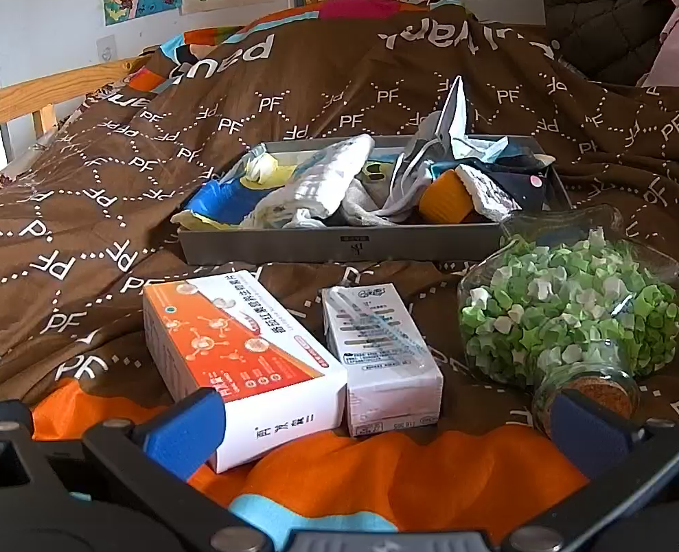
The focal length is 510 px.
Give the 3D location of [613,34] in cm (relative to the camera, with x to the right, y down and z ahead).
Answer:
(45.3, -41.0, 69.8)

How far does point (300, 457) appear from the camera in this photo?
9.61 inches

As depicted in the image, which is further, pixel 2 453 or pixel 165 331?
pixel 165 331

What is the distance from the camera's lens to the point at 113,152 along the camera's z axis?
579 mm

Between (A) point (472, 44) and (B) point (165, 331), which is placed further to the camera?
(A) point (472, 44)

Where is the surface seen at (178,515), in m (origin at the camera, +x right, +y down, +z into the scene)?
(-0.023, 0.032, 0.062)

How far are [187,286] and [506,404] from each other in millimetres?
204

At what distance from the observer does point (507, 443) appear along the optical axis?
0.225 metres

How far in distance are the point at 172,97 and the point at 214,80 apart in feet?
0.246

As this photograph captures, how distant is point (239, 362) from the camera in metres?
0.251

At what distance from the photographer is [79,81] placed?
85.9 cm

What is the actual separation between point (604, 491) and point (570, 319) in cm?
20.8

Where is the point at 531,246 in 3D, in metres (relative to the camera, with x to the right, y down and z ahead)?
(0.127, -0.019, 0.321)

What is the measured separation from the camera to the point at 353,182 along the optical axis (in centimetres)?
44.2

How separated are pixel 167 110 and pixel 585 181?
61.1 cm

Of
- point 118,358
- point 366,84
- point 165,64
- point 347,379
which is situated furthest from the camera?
point 165,64

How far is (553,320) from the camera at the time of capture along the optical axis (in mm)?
258

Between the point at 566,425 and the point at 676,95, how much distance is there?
56.5 cm

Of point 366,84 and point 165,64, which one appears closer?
point 366,84

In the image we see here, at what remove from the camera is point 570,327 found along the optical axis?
0.819 ft

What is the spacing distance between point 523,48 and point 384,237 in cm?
47.2

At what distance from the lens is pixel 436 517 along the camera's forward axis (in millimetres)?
202

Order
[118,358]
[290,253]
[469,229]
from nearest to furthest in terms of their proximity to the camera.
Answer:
1. [118,358]
2. [469,229]
3. [290,253]
